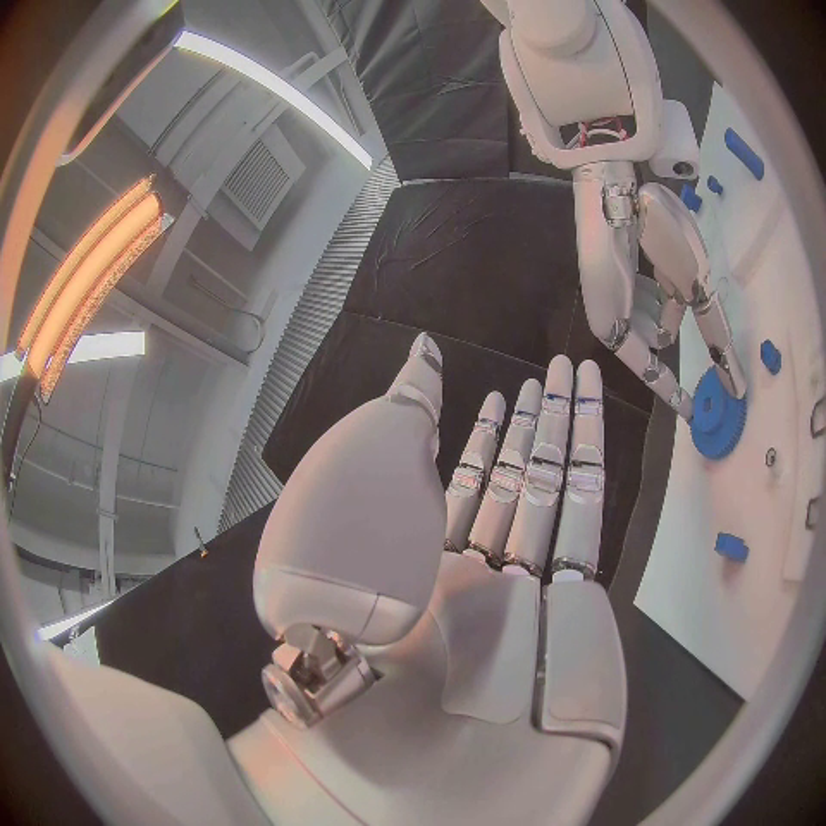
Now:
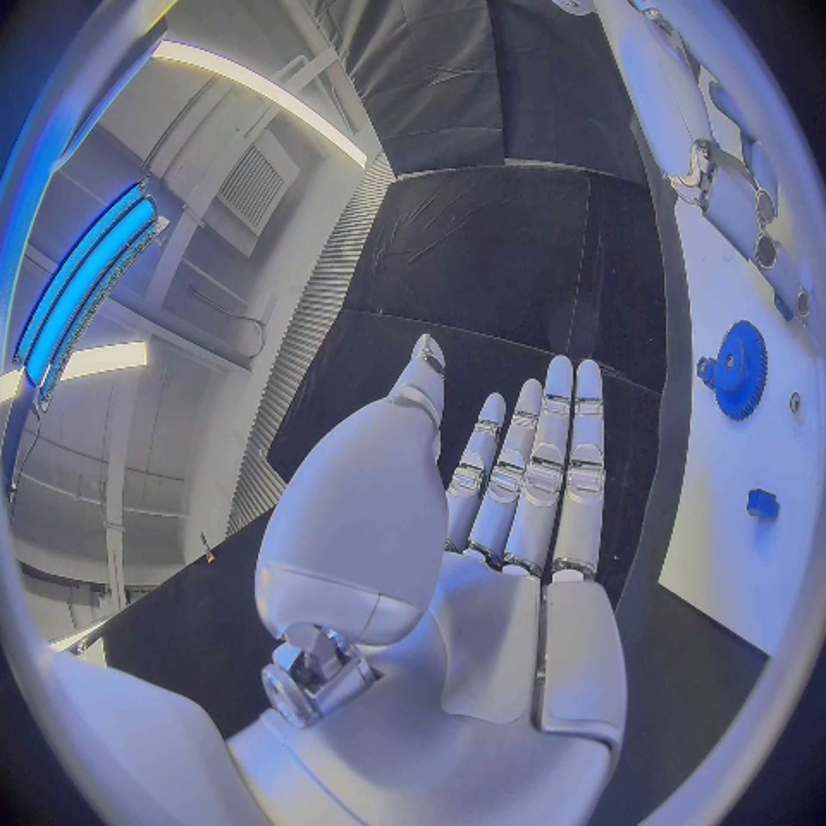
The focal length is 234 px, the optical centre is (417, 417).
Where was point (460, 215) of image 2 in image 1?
[462, 226]
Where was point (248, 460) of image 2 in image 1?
[243, 455]
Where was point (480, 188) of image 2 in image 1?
[484, 199]
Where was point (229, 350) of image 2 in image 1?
[228, 343]
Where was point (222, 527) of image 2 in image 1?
[214, 521]
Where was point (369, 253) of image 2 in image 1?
[370, 257]
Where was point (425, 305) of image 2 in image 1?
[425, 313]
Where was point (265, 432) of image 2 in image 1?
[261, 429]
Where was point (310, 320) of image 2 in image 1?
[310, 320]
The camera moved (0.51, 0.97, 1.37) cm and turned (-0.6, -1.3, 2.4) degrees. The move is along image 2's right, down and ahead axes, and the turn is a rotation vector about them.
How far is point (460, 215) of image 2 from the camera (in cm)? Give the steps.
Match in image 1: (462, 226)
Lens distortion: too large to triangulate
Depth ≈ 89.9 cm
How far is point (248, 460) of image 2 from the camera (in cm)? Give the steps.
Match in image 1: (243, 455)
Lens distortion: too large to triangulate
Depth ≈ 127.1 cm
